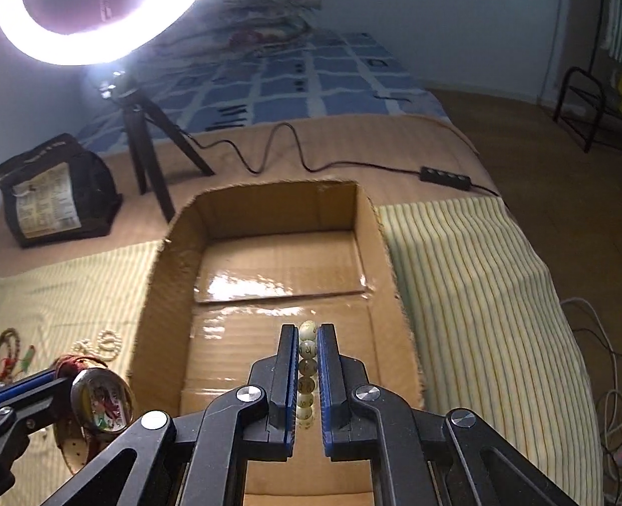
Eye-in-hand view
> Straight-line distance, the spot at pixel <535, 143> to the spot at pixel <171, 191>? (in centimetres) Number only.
140.6
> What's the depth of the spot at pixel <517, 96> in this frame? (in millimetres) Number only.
1359
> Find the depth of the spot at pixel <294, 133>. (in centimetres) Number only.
46.6
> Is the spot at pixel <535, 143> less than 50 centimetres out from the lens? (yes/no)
no
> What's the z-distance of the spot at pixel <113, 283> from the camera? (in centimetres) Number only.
29.4
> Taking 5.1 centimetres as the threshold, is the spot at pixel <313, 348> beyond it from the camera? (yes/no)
yes
